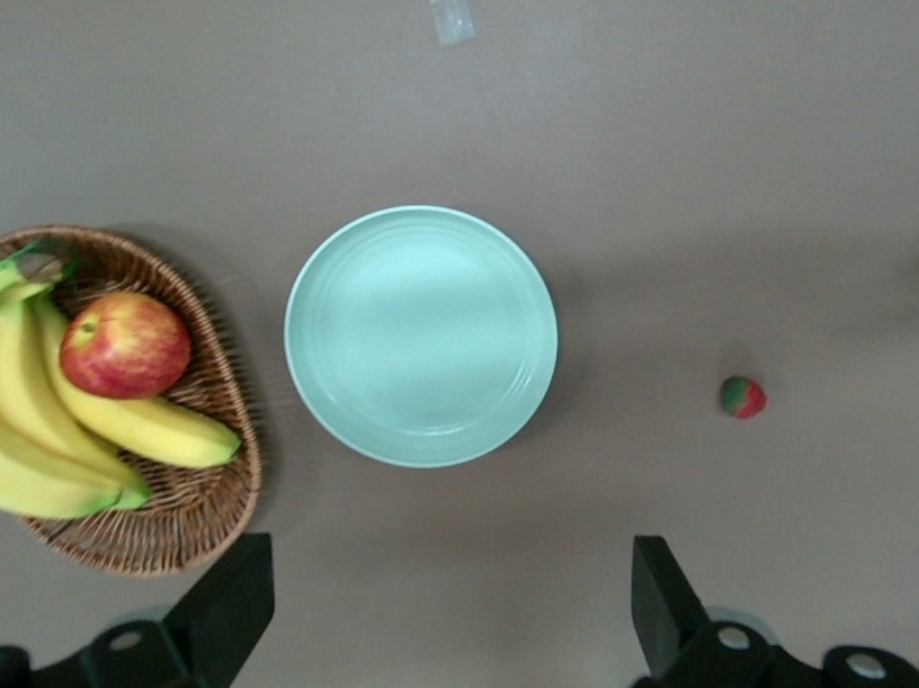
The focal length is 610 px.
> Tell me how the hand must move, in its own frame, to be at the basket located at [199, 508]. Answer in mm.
left by 228 / down by 121 / forward by 317
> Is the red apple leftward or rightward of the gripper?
left
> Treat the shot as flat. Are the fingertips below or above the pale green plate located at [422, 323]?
below
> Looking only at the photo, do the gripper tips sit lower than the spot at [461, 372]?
yes
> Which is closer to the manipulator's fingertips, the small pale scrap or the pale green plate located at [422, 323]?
pale green plate
